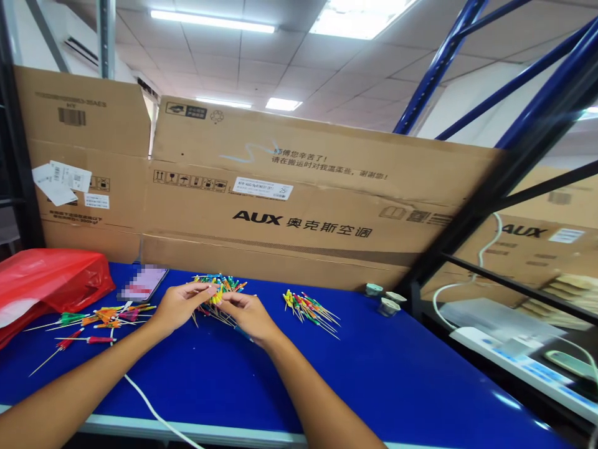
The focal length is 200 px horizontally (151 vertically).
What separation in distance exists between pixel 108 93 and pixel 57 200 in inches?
14.36

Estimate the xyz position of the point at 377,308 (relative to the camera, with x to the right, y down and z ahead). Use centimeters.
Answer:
(19.6, 31.2, 70.8)

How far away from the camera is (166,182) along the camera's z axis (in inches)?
15.88

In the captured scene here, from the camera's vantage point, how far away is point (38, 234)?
0.336m

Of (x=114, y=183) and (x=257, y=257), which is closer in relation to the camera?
(x=114, y=183)

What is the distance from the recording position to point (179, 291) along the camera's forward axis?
323 millimetres

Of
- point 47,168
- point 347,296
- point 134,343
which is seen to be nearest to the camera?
point 134,343

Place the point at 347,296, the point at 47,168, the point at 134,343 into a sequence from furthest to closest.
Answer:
the point at 347,296, the point at 47,168, the point at 134,343

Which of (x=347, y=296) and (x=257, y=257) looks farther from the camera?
(x=347, y=296)

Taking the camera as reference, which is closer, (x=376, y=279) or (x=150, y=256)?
(x=150, y=256)

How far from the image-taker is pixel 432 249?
779 millimetres

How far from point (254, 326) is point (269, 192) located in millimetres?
378

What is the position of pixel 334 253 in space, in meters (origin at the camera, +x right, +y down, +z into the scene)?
(0.088, 0.111, 0.671)

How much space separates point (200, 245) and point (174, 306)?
252 mm

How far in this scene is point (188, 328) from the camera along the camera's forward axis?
0.360m

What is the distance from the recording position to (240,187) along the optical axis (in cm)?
48.1

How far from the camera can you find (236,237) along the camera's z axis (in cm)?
53.7

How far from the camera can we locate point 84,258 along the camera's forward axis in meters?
0.345

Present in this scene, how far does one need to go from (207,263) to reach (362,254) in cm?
45.8

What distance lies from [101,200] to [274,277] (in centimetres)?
57.5

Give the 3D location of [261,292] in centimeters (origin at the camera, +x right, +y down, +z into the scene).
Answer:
(-10.4, 25.4, 57.3)

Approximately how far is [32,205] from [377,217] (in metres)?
0.934

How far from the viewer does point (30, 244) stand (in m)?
0.333
